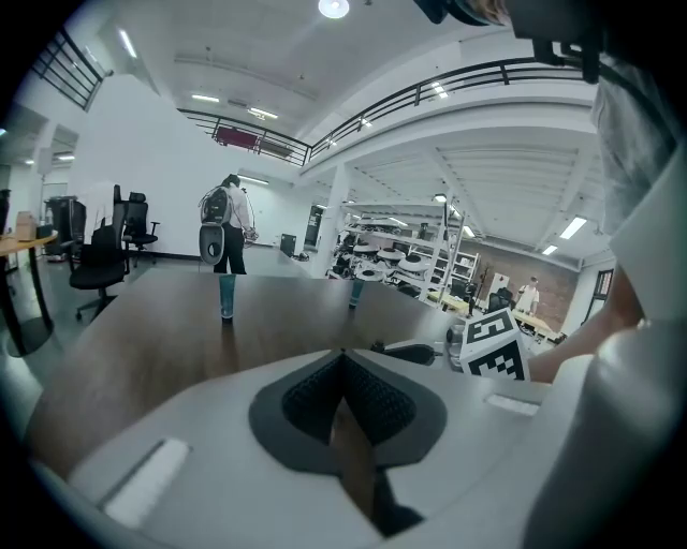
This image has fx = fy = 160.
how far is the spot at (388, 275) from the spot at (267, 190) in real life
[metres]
5.14 metres

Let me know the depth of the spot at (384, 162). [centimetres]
269 centimetres

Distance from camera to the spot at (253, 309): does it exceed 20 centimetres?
Yes

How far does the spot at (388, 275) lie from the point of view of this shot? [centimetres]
180 centimetres

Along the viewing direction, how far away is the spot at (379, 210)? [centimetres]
259 centimetres

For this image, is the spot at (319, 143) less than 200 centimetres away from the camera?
No

